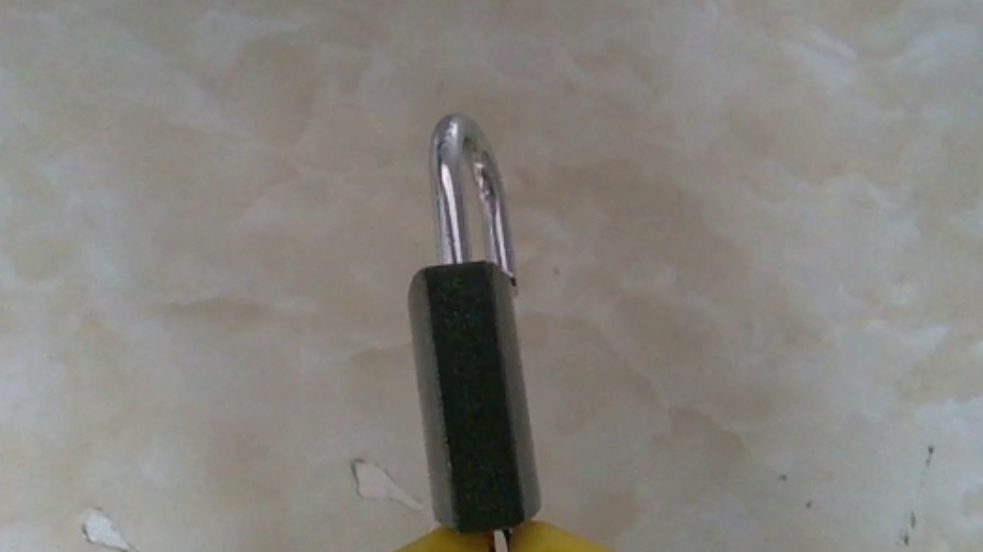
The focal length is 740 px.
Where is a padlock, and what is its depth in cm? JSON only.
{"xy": [459, 298], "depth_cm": 8.4}
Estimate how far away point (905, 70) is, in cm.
18.9
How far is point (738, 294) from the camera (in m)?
0.17
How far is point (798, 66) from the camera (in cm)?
18.4
